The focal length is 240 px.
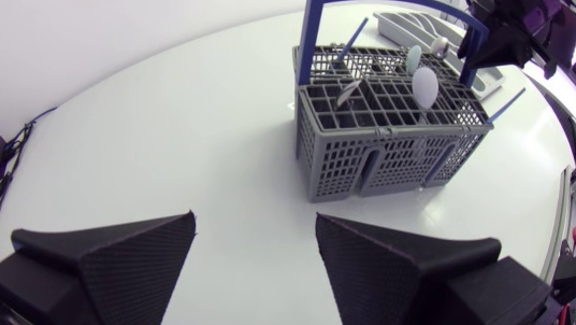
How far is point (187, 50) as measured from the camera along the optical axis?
0.510 metres

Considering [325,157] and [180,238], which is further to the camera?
[325,157]

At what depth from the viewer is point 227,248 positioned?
0.247 m

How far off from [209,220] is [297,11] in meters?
0.683

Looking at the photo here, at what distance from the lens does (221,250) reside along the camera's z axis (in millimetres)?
245

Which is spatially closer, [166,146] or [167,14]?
[166,146]

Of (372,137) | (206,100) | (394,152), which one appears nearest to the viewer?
(372,137)

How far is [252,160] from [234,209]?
7.2 centimetres

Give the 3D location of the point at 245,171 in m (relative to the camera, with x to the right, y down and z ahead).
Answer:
(-0.054, 0.012, 0.307)

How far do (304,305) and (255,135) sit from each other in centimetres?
23.3

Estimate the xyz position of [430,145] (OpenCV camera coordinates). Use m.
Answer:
(0.150, -0.016, 0.224)

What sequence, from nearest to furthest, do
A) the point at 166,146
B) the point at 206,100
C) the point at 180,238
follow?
the point at 180,238
the point at 166,146
the point at 206,100

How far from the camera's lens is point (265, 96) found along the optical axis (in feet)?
1.298

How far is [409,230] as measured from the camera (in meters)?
0.260

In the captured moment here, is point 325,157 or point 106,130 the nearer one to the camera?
point 325,157

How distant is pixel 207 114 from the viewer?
37.0cm

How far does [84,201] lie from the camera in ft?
0.869

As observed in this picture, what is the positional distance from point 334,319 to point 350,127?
0.188 metres

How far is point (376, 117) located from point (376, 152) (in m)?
0.033

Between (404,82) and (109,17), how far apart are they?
0.602 m

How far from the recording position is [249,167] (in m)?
0.311

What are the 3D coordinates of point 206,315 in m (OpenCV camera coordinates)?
(-0.077, 0.156, 0.201)

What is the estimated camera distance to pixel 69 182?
282 mm
